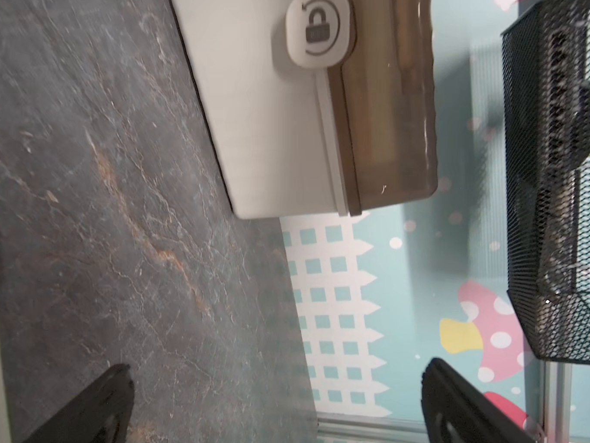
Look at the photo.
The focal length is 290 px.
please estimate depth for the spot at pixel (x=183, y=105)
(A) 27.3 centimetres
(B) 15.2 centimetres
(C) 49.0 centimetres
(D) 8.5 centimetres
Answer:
(A) 27.3 centimetres
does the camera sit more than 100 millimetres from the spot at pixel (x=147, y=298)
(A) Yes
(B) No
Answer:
(A) Yes
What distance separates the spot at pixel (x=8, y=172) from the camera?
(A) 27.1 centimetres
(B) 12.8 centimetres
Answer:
(B) 12.8 centimetres
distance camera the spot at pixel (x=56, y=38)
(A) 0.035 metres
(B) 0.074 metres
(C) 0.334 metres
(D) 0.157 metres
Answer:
(D) 0.157 metres
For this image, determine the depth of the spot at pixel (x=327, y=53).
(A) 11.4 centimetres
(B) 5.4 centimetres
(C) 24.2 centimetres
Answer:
(C) 24.2 centimetres
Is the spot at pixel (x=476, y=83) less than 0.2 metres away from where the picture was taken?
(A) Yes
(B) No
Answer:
(B) No
